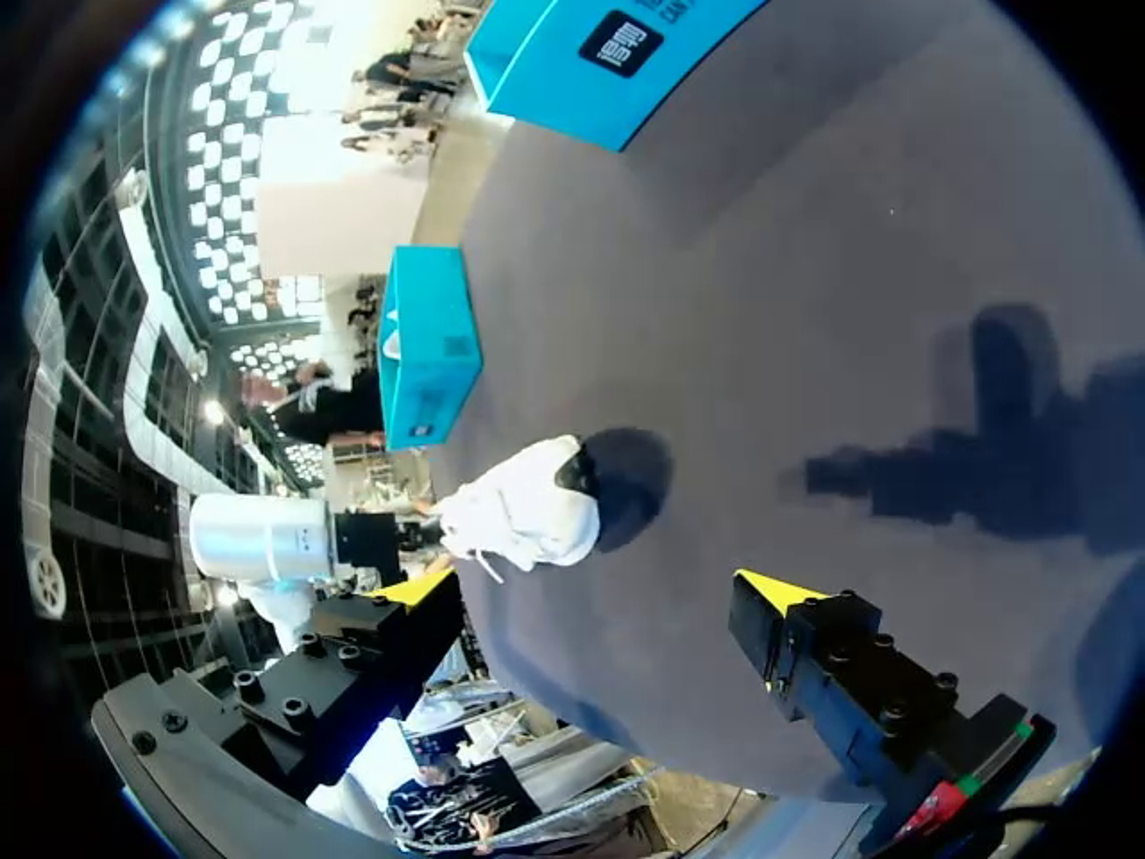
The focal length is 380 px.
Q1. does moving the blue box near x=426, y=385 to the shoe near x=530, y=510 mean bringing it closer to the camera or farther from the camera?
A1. Closer.

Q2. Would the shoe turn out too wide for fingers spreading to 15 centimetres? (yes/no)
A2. No.

